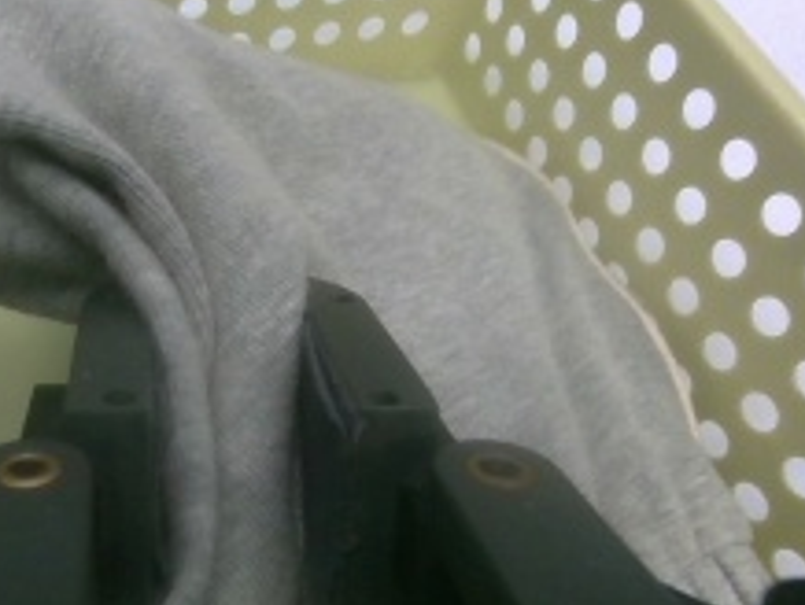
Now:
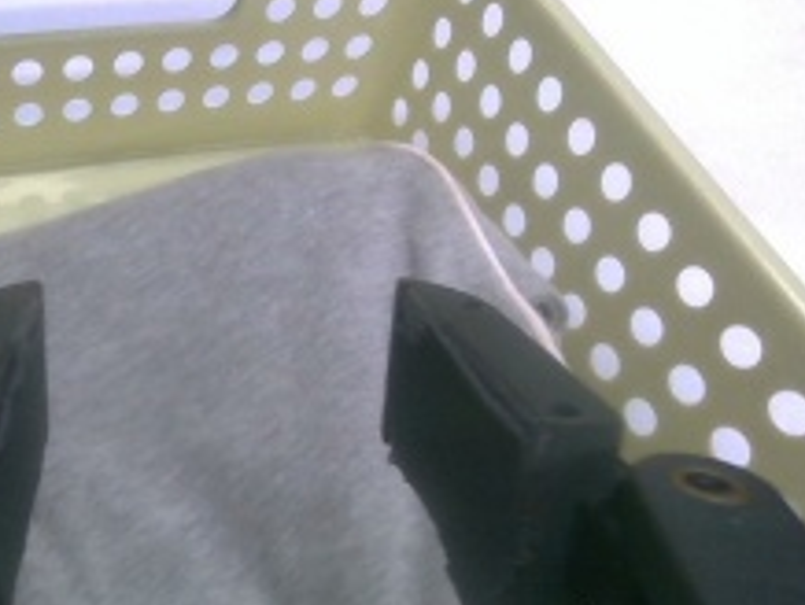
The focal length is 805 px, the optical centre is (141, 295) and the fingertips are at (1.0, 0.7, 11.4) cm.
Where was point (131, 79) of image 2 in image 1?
[196, 24]
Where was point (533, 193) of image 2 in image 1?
[610, 125]
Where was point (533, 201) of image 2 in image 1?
[610, 132]
